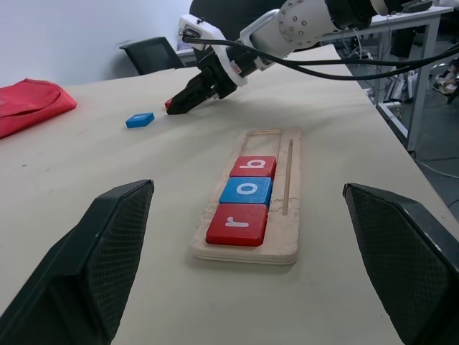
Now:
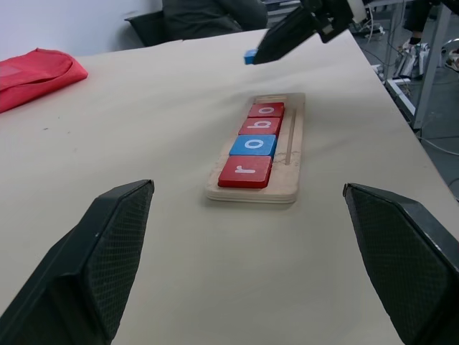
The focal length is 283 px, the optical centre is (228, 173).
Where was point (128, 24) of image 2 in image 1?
[123, 52]
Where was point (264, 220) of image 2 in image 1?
[260, 287]
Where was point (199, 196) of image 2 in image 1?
[185, 255]
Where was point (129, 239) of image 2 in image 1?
on the gripper
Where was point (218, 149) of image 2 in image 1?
[207, 192]
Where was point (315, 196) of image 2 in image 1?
[318, 255]
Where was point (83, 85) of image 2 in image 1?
[70, 117]
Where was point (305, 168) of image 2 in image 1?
[306, 217]
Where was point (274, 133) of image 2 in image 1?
[269, 175]
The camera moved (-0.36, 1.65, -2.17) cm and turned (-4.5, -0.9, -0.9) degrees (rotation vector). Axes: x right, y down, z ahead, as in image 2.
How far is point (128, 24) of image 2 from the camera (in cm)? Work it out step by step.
Same point in image 1: (123, 52)
Lens distortion: small
Without the rotation = (123, 52) rotated by (4.5, 0.9, 0.9) degrees = (126, 24)
Disparity in x = 126 − 128 = -2 px, too small to triangulate
Estimated depth ≈ 112.2 cm
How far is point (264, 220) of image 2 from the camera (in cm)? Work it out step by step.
Same point in image 1: (260, 287)
Lens distortion: small
Without the rotation = (260, 287) rotated by (4.5, 0.9, 0.9) degrees = (262, 263)
Disparity in y = 263 − 220 = 43 px
Pixels from centre = 263 − 173 = 90 px
Depth = (focal length × move down − pixels from centre × move ahead) ÷ disparity = (283 × 1.65 − 90 × (-2.17)) ÷ 43 = (466.95 − (-195.3)) ÷ 43 = 662.25 ÷ 43 = 15.4 cm
